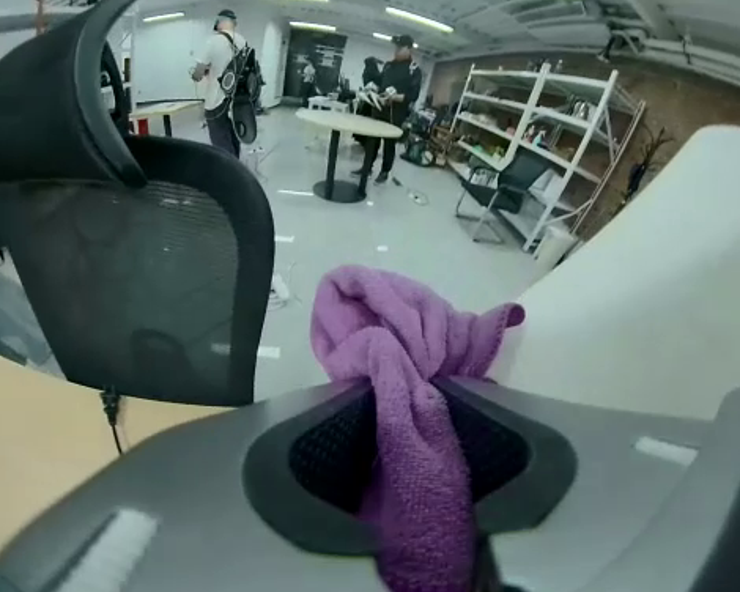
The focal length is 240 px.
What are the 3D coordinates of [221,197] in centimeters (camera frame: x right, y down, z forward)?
(-12.5, -7.6, 17.1)

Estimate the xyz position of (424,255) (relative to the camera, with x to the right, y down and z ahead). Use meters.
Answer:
(0.432, -0.317, 1.836)

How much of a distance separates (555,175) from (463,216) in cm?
111.2

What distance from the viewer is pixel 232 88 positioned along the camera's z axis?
4.834 feet

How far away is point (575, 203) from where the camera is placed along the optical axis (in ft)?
6.529

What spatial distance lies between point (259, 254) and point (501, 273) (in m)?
2.068

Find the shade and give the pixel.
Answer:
(669, 281)

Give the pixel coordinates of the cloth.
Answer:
(411, 375)

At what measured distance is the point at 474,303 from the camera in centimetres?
155.5

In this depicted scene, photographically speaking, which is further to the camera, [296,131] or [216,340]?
[296,131]

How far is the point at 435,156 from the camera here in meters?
3.796

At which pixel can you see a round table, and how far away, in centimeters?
(347, 126), 156.1 centimeters

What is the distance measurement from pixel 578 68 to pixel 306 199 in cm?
371.9

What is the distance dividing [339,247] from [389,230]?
53.0 centimetres

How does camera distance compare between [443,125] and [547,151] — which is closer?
[547,151]

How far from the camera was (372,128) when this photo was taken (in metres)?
1.700

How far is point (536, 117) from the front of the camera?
187.7cm

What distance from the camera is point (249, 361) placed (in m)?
0.237

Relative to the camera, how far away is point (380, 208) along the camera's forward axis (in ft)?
7.410

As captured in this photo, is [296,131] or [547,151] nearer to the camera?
[547,151]
